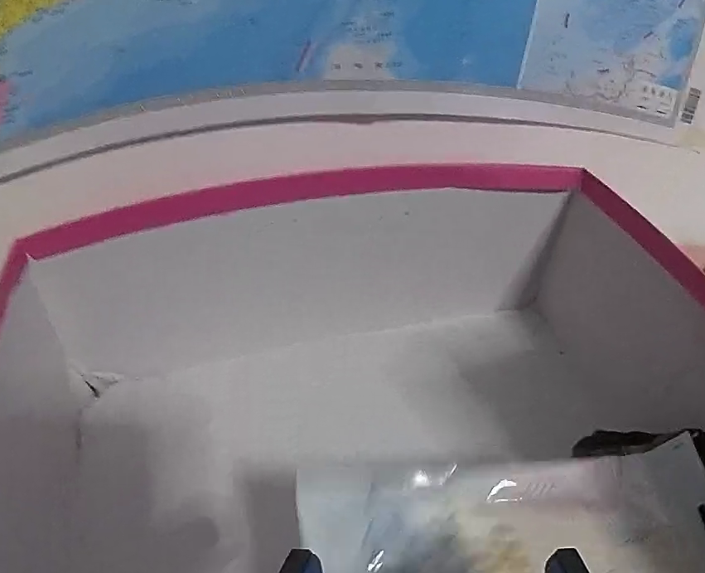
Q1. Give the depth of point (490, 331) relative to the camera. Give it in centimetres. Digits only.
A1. 30.4

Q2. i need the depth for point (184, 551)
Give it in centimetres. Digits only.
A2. 18.9

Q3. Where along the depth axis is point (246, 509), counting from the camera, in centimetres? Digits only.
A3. 20.7

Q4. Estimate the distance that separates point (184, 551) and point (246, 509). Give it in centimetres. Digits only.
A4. 3.4

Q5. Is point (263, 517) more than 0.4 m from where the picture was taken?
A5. nope

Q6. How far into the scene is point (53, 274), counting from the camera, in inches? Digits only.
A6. 8.4

